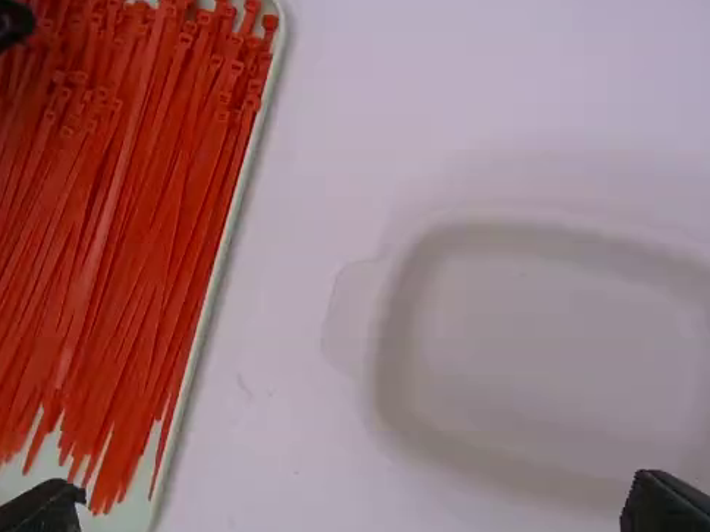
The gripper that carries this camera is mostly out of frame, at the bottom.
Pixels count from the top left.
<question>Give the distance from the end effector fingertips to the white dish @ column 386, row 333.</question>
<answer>Around 214 millimeters, I'd say.</answer>
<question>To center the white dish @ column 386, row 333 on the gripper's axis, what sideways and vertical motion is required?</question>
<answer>It's 17 millimeters right and 79 millimeters down in the gripper's frame.</answer>
